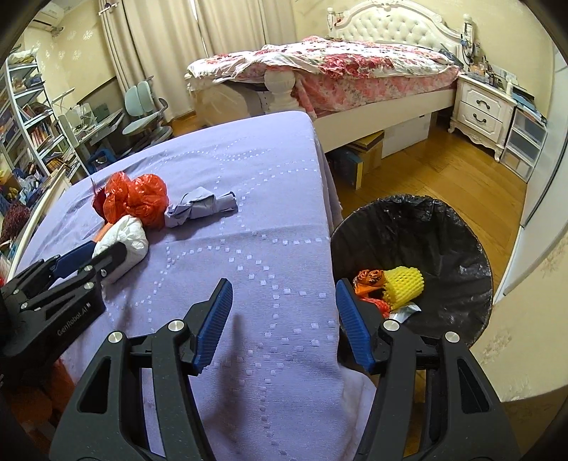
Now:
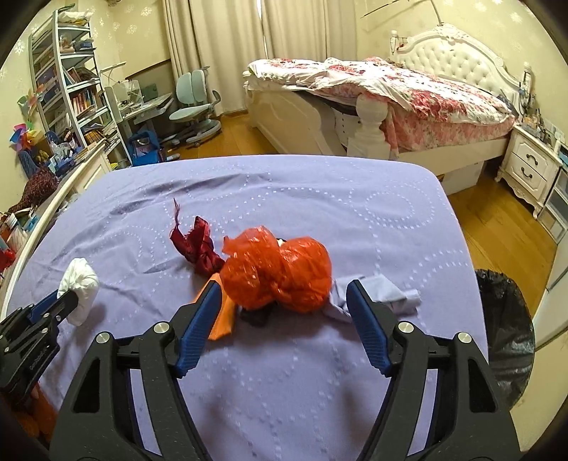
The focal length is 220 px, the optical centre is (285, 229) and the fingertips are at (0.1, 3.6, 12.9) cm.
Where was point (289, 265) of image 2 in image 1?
[129, 189]
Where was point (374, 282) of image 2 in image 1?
[193, 192]
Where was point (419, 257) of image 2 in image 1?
[254, 173]
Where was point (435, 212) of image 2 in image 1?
[284, 140]
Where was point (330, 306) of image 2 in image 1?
[166, 218]
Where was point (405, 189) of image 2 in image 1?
[264, 131]
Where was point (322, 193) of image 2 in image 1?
[195, 152]
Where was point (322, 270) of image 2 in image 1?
[151, 190]
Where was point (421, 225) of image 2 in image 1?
[266, 151]
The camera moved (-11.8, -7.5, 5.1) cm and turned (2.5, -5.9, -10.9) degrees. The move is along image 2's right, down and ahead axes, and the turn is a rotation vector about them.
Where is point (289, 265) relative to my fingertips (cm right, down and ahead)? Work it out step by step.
Match in image 1: (129, 189)
Lens distortion: too large to triangulate
Estimated depth ≈ 12.8 cm
Right of the camera = (x - centre x) × depth / focal length = (289 - 285) × 12.8 / 220 = 0.2 cm
Down from the camera = (y - centre y) × depth / focal length = (265 - 229) × 12.8 / 220 = 2.1 cm
Offset = (right, down, depth) - fingertips = (0.2, 2.1, 12.8) - (0.1, 3.6, 12.9) = (0.1, -1.5, -0.1) cm
Would the fingertips close on that exact spot? maybe
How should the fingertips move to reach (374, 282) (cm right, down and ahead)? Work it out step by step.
Match in image 1: (193, 192)
Lens distortion: too large to triangulate
Estimated depth ≈ 14.1 cm
Right of the camera ≈ 6.2 cm
Down from the camera ≈ 3.7 cm
Offset = (right, down, depth) - fingertips = (6.2, 3.7, 14.1) - (0.1, 3.6, 12.9) = (6.1, 0.1, 1.2) cm
Would the fingertips close on that exact spot? no
